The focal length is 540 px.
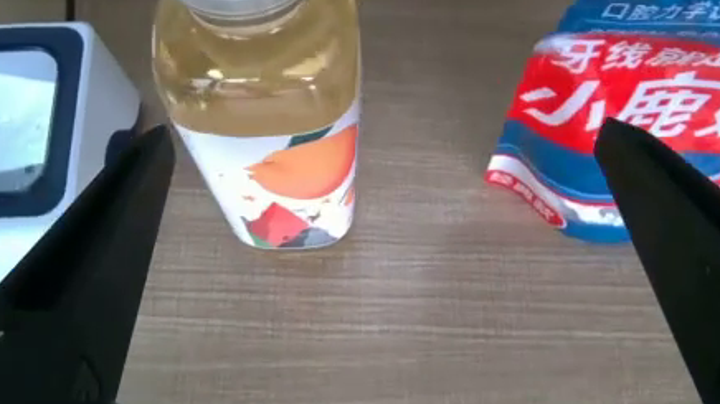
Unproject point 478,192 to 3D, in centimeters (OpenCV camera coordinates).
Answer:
(6.3, -0.6, 29.4)

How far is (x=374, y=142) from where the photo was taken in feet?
0.990

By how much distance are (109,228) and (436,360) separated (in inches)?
7.94

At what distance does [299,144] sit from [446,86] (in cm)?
17.5

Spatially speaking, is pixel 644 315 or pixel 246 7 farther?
pixel 644 315

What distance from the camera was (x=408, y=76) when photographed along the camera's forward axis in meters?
0.320

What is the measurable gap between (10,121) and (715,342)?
0.850 feet

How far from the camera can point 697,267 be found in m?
0.088

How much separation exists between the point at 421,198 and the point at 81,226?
22.0 cm

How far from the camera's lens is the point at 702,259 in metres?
0.087

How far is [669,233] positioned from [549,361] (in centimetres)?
18.4

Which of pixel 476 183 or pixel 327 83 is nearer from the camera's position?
pixel 327 83

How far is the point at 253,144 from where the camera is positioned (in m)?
0.162

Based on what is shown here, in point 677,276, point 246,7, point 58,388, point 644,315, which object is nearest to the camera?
point 58,388

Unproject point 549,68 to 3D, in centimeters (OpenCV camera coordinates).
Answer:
(6.2, -4.5, 17.9)

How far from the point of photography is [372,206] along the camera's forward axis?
287 millimetres

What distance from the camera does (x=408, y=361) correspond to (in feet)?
0.850

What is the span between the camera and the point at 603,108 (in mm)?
193

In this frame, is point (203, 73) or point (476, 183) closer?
point (203, 73)

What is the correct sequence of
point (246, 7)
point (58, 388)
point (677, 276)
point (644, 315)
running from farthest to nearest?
point (644, 315)
point (246, 7)
point (677, 276)
point (58, 388)

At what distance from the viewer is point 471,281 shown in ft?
0.902

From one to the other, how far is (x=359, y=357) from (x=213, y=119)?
0.149m

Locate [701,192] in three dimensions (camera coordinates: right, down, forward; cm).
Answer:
(5.7, -0.2, 9.2)
